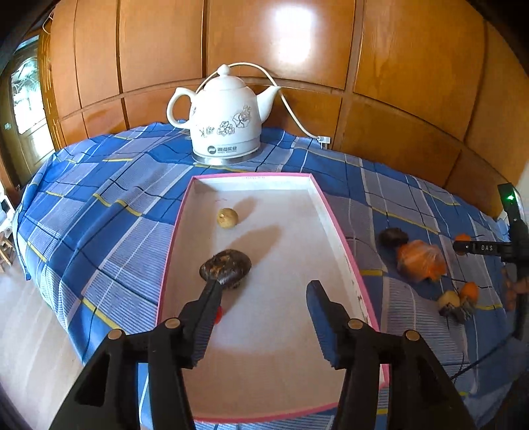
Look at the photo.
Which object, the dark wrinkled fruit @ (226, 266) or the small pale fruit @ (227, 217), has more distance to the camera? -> small pale fruit
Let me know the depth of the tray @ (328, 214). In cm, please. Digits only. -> 25.0
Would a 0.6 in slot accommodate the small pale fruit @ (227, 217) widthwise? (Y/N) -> N
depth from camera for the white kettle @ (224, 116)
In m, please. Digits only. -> 0.315
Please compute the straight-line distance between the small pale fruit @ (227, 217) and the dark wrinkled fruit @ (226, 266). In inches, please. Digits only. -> 3.3
